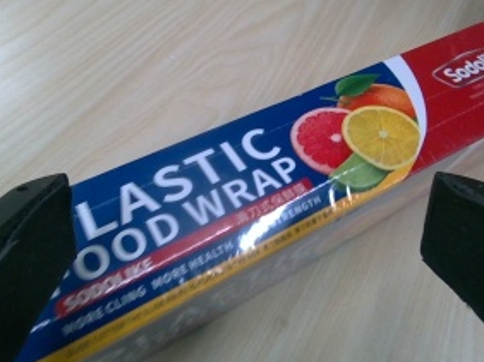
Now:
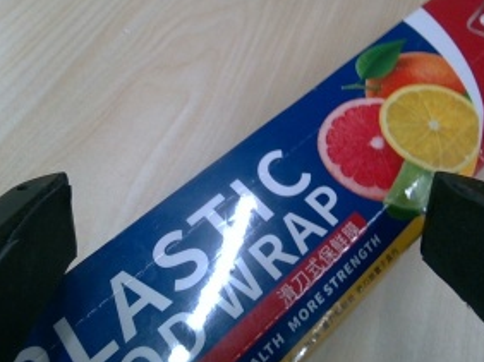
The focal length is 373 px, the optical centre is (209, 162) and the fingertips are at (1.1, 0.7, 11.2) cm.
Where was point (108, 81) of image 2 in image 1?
[153, 95]
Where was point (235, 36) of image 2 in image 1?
[261, 71]
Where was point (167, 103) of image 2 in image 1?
[200, 117]
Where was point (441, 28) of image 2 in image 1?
[411, 71]
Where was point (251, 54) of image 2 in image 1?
[272, 86]
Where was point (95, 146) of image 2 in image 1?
[136, 144]
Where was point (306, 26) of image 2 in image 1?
[321, 69]
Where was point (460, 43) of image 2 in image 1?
[422, 84]
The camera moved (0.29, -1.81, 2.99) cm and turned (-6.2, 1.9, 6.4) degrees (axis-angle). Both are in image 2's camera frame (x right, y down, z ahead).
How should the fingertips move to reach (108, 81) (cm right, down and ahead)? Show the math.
In image 1: (153, 95)
Lens distortion: small
With the camera's turn undone = (153, 95) rotated by (6.2, -1.9, -6.4) degrees = (129, 60)
Shift in x = 129 − 108 = 21 px
Pixels from centre = 129 − 209 = -80 px
Depth = (focal length × move right − pixels from centre × move ahead) ÷ shift = (373 × 0.29 − (-80) × 2.99) ÷ 21 = (108.17 − (-239.2)) ÷ 21 = 347.37 ÷ 21 = 16.5 cm
Right of the camera = (x − centre x) × depth ÷ focal length = (108 − 209) × 16.5 ÷ 373 = -4.5 cm
Down from the camera = (y − centre y) × depth ÷ focal length = (81 − 162) × 16.5 ÷ 373 = -3.6 cm
From the fingertips = (right, down, depth) − fingertips = (-4.5, -3.6, 16.5) − (1.1, 0.7, 11.2) = (-5.6, -4.3, 5.3) cm
Would the fingertips close on that exact spot? no
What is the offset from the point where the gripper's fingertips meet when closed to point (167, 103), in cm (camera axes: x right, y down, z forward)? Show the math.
In image 1: (200, 117)
Lens distortion: small
With the camera's turn undone = (200, 117) rotated by (6.2, -1.9, -6.4) degrees = (180, 77)
Shift in y = 77 − 103 = -26 px
Pixels from centre = 77 − 162 = -85 px
Depth = (focal length × move down − pixels from centre × move ahead) ÷ shift = (373 × (-1.81) − (-85) × 2.99) ÷ (-26) = (-675.13 − (-254.15)) ÷ (-26) = -420.98 ÷ (-26) = 16.2 cm
Right of the camera = (x − centre x) × depth ÷ focal length = (167 − 209) × 16.2 ÷ 373 = -1.8 cm
Down from the camera = (y − centre y) × depth ÷ focal length = (103 − 162) × 16.2 ÷ 373 = -2.6 cm
From the fingertips = (right, down, depth) − fingertips = (-1.8, -2.6, 16.2) − (1.1, 0.7, 11.2) = (-2.9, -3.3, 5.0) cm
Would the fingertips close on that exact spot? no
